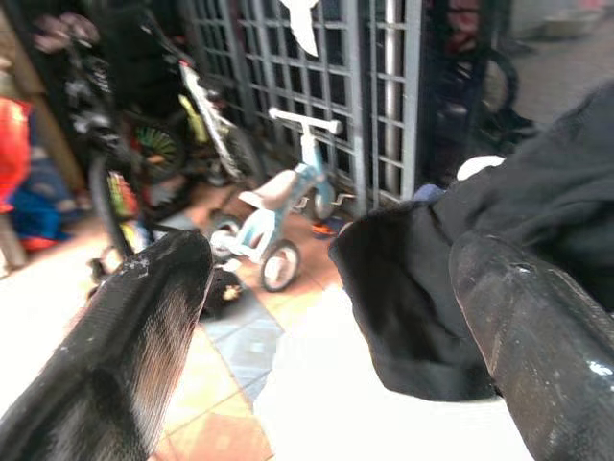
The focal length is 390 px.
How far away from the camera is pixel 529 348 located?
0.07m

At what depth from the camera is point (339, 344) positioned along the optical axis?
304 mm

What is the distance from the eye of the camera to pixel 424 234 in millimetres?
301

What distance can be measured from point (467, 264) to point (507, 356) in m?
0.03

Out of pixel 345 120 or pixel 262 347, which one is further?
pixel 345 120

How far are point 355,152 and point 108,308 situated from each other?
4.272 ft

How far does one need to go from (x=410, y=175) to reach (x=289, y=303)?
539 mm

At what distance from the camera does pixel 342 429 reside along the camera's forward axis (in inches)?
10.48

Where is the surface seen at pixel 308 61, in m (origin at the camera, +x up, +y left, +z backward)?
(0.573, 0.017, -1.368)

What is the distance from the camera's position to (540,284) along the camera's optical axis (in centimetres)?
7.4

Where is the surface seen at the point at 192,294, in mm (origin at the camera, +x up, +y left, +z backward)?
(-14, 26, -86)

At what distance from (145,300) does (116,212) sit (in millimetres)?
1256

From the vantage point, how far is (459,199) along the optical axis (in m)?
0.30

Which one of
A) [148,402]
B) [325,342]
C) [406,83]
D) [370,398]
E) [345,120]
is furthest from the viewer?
[345,120]

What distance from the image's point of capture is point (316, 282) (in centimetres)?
129.4

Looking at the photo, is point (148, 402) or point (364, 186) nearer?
point (148, 402)

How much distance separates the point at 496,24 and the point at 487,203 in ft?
3.22

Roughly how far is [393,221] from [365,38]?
97.7cm

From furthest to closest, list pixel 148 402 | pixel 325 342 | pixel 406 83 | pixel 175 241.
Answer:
pixel 406 83, pixel 325 342, pixel 175 241, pixel 148 402

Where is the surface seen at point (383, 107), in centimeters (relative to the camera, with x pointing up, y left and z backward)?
(37.1, -21.4, -121.5)

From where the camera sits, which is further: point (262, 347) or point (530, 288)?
point (262, 347)

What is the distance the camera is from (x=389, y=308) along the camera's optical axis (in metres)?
0.27

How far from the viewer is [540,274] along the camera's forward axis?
7.6 cm
